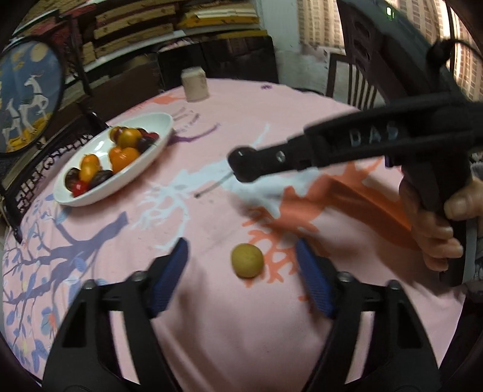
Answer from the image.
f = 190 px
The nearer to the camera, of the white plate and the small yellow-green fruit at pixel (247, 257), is the small yellow-green fruit.
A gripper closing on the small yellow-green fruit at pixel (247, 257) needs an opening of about 2.3 cm.
